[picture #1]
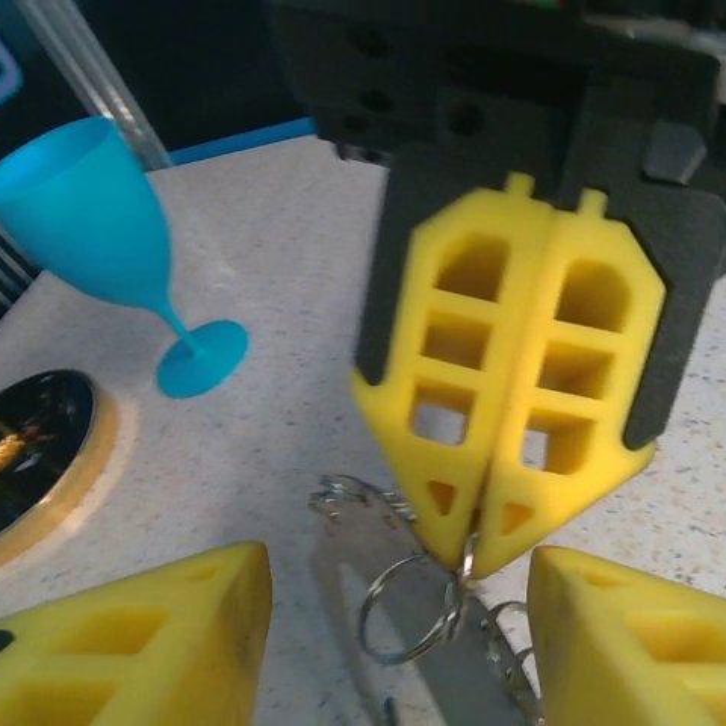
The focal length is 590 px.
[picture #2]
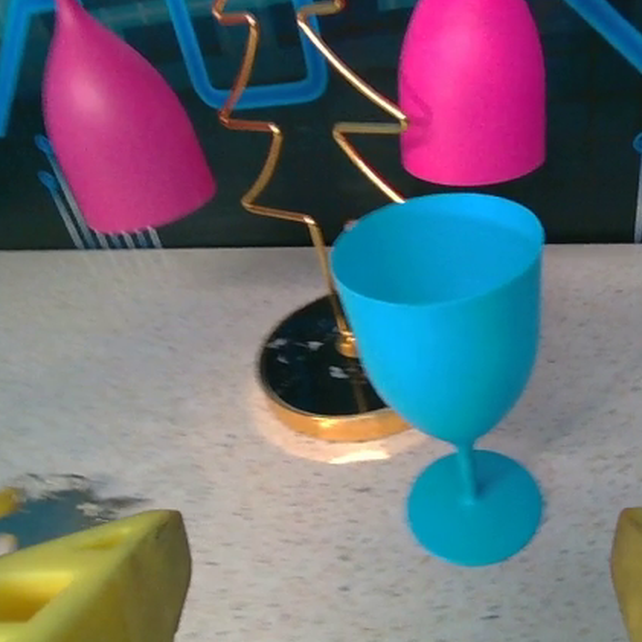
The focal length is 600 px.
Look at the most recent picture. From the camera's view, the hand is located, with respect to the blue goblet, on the left.
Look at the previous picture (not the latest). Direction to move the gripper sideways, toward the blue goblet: left.
